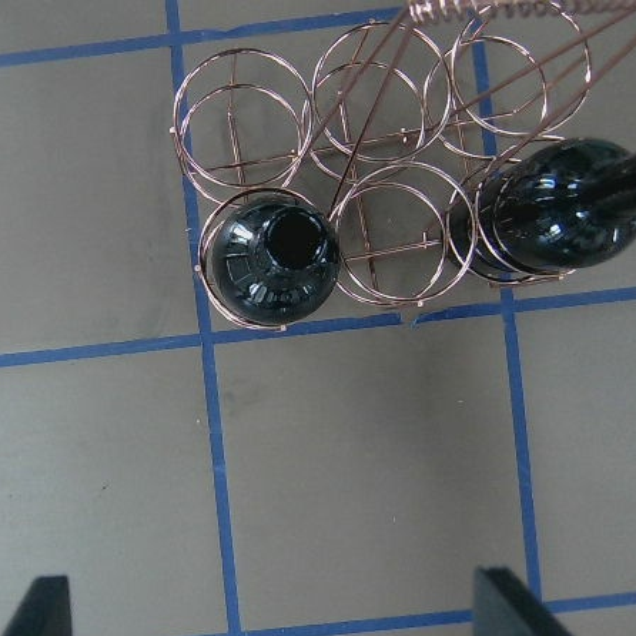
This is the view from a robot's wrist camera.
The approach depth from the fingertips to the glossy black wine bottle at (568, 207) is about 195 mm.
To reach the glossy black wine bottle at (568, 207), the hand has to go right.
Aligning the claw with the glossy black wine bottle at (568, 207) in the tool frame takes 171 mm right and 112 mm up.
